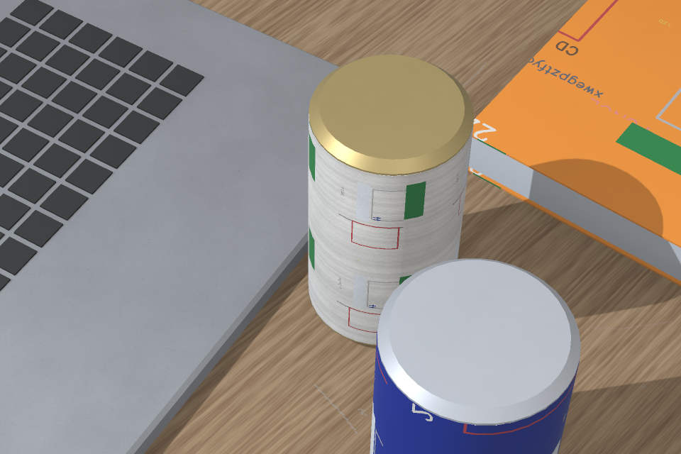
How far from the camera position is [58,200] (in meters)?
0.73

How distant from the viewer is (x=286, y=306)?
709 millimetres

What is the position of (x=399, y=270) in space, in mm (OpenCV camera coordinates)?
(24, 18, 650)

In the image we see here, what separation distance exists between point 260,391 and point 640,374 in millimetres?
167

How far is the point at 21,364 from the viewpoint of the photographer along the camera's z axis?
0.67m

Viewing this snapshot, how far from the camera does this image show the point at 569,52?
782mm

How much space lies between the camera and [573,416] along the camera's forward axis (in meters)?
0.67

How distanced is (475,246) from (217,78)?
159 millimetres

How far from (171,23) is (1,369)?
0.738 feet

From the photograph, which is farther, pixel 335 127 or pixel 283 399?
pixel 283 399

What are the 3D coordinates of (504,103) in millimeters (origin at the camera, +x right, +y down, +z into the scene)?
(79, -60, 758)

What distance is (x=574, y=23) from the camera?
0.80m

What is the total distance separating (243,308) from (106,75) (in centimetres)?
16.2

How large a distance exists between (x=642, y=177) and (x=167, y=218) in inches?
8.72

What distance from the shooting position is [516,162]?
74.0cm

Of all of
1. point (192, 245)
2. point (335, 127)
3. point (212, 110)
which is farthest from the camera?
point (212, 110)

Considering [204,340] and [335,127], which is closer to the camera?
[335,127]

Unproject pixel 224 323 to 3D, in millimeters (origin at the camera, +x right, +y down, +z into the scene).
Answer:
(-51, 42, 688)

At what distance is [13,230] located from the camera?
28.34 inches

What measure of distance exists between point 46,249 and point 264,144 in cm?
11.8

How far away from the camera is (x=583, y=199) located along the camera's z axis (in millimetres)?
727

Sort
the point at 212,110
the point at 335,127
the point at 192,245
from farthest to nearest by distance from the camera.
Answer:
the point at 212,110 → the point at 192,245 → the point at 335,127

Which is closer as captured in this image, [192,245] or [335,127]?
[335,127]
